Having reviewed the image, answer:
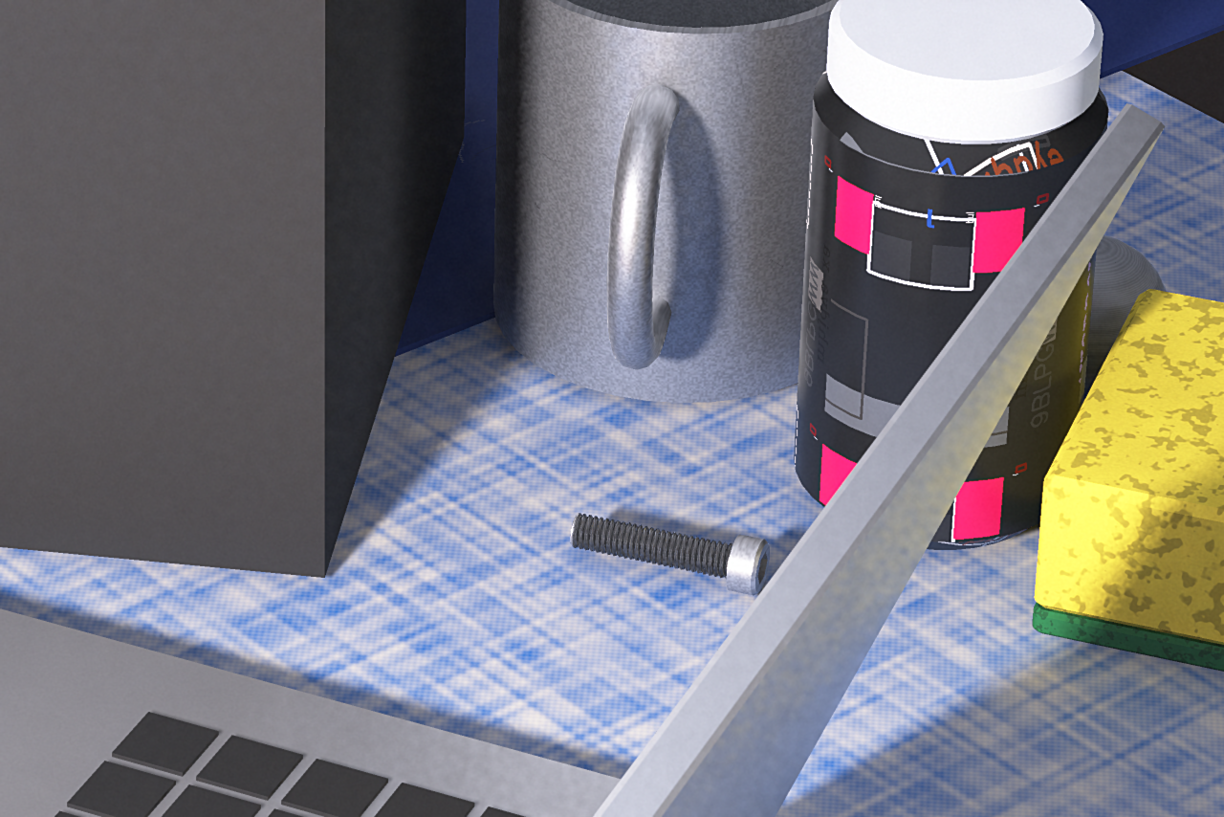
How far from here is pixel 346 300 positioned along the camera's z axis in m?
1.158

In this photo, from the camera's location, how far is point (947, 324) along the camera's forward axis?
1.146 meters

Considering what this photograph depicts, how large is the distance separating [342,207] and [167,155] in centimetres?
4.5

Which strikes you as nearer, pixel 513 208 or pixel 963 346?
pixel 963 346

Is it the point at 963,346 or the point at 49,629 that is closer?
the point at 963,346

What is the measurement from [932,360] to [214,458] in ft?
0.507

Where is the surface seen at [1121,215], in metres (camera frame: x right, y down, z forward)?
(0.124, -0.047, 1.312)

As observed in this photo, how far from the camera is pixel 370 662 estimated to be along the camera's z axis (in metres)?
1.140

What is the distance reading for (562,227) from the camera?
1.216 metres

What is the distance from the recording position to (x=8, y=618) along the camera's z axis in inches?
44.43

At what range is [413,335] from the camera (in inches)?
49.25

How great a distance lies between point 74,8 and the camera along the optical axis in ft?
3.604

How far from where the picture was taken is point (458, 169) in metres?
1.318

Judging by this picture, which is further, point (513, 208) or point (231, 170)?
point (513, 208)

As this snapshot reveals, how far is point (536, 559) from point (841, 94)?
0.124 meters

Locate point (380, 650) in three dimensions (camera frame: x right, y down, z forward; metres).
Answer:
(-0.049, 0.051, 1.144)

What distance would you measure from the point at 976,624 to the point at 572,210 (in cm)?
13.7
